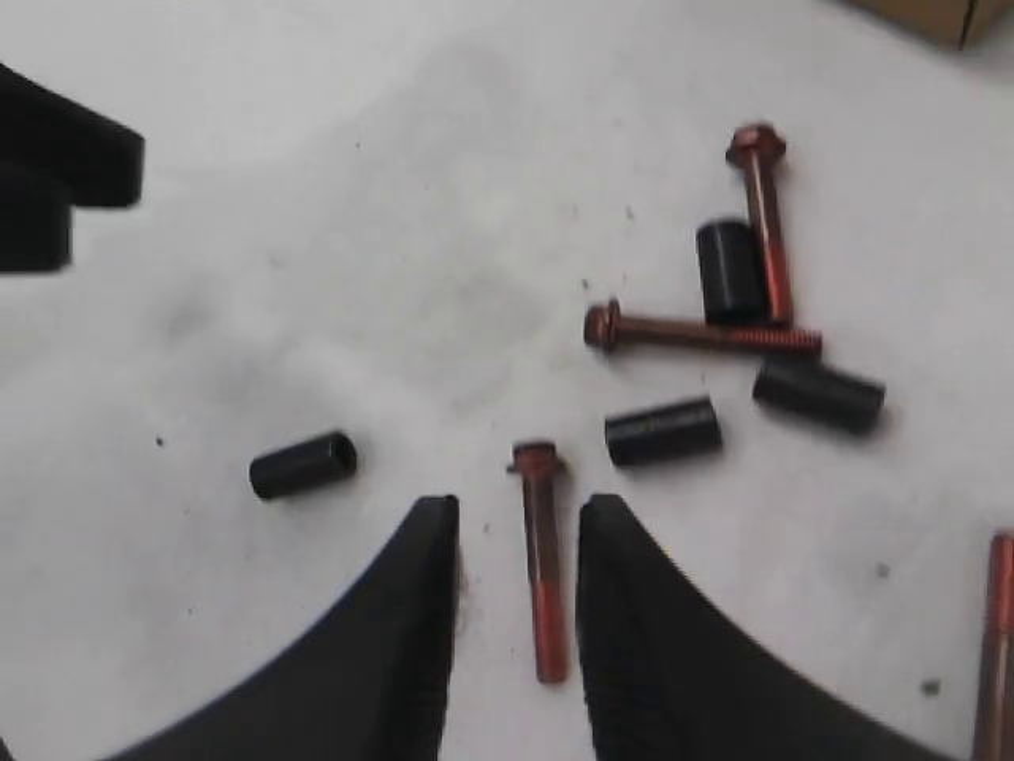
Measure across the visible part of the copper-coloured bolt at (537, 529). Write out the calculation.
Real span ~ 7.2 cm
Edge pixels: (535, 441), (541, 680)
Span in pixels = sqrt((541 - 535)**2 + (680 - 441)**2) = 239 px
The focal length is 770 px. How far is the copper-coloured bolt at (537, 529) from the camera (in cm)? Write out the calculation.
Depth = focal length * real span / span in pixels = 770 * 7.2 / 239 = 23.2 cm
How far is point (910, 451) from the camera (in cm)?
22.9
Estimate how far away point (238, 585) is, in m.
0.29
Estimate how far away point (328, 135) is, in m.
0.36
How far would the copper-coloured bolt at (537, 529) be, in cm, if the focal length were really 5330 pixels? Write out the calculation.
Depth = focal length * real span / span in pixels = 5330 * 7.2 / 239 = 160.6 cm
